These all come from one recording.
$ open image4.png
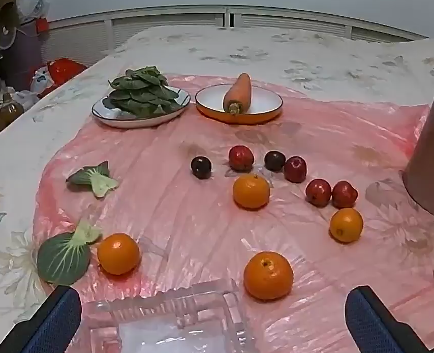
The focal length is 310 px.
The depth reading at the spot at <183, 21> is 188.4 centimeters.
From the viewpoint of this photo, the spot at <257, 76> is 77.1 centimeters away.
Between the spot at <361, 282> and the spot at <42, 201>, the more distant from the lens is the spot at <42, 201>.
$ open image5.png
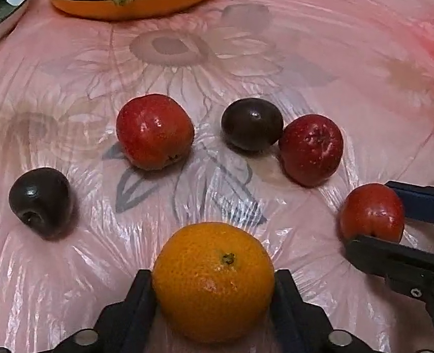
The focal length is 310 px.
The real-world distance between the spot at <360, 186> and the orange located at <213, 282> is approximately 8.8 centimeters.
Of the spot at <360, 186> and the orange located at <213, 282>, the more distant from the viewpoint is the spot at <360, 186>.
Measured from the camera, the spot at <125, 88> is 16.5 centimeters away.
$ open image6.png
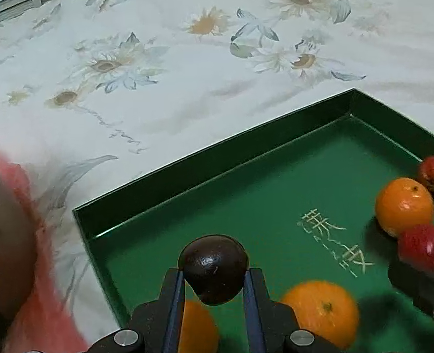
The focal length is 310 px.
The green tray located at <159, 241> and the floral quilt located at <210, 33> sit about 39.9 centimeters from each other.
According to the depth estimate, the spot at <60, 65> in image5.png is 17.0 centimeters from the camera.
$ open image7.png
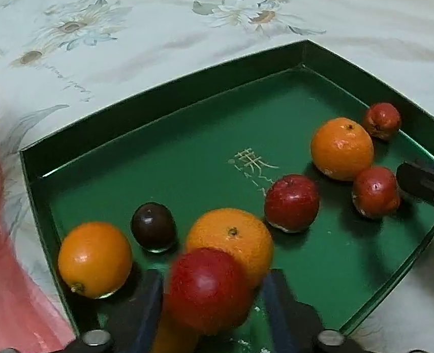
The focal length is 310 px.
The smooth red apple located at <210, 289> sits 9.9 centimeters from the camera.
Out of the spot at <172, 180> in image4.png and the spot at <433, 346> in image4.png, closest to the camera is the spot at <433, 346> in image4.png.
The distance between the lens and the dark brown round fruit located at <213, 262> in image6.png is 11.5 centimeters.
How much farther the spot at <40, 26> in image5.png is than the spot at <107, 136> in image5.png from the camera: 5.3 centimeters.
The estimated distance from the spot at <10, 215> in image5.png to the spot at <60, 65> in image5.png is 10.2 centimeters.
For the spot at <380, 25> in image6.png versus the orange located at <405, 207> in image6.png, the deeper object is the spot at <380, 25> in image6.png.
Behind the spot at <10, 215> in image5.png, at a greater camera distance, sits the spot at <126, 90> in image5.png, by 4.8 centimeters.
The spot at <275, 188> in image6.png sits 24.5 centimeters from the camera.
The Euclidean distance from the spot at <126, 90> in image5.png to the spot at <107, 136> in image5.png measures 3.3 centimeters.
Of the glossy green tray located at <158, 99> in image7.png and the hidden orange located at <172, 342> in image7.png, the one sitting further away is the glossy green tray.
